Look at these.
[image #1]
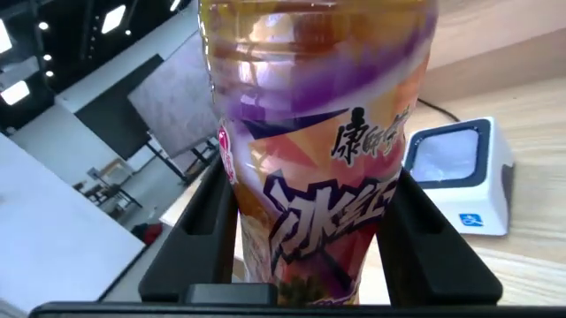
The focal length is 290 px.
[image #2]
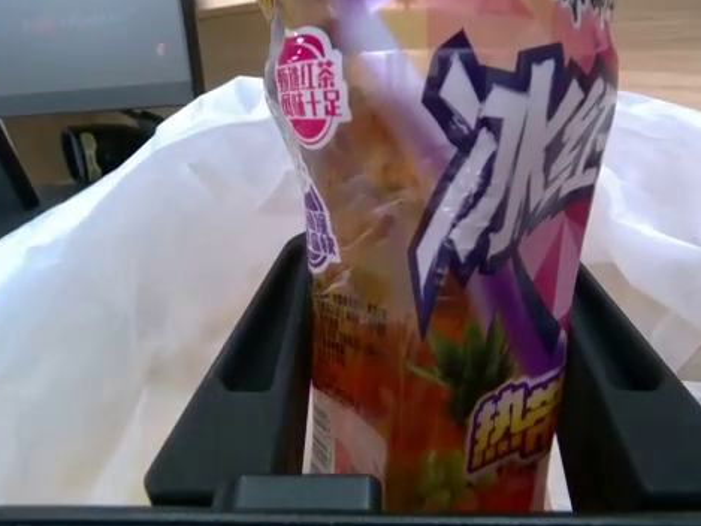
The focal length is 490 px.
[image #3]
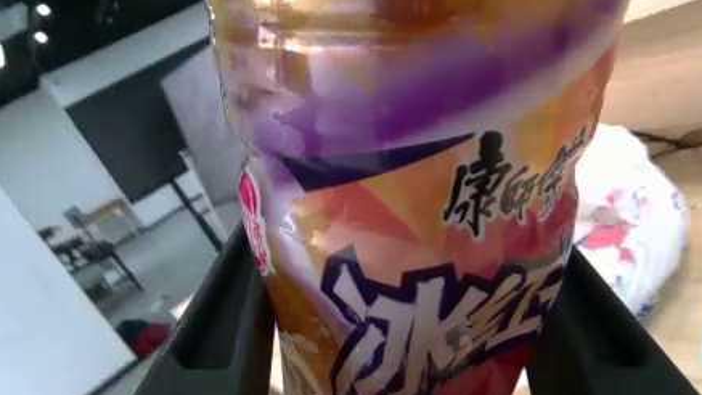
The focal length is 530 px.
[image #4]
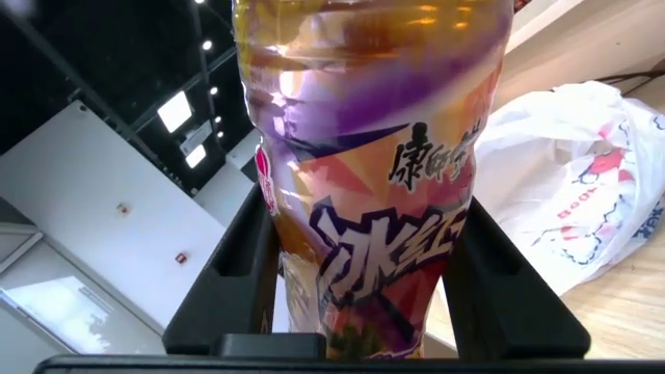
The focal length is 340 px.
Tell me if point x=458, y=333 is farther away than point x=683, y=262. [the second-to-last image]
No
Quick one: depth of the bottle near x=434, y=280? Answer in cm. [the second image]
7.1 centimeters or so.
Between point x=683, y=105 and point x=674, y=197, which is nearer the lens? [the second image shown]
Point x=674, y=197 is nearer the lens.
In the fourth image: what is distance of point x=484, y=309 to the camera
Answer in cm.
Maybe 7.5 centimeters.
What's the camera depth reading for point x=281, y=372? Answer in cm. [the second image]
The camera is 8.5 centimeters from point x=281, y=372.
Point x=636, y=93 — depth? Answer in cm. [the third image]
That's 65.4 centimeters.
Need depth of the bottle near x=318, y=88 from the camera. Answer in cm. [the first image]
Looks like 6.0 centimeters.
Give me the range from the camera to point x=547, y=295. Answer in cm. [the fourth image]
Around 7.4 centimeters.
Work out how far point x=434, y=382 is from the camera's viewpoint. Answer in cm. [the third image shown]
Maybe 8.4 centimeters.
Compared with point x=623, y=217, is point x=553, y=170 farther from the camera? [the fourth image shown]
Yes
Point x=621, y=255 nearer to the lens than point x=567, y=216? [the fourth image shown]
Yes
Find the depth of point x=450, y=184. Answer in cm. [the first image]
That's 30.0 centimeters.
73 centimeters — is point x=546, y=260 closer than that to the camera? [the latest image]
Yes
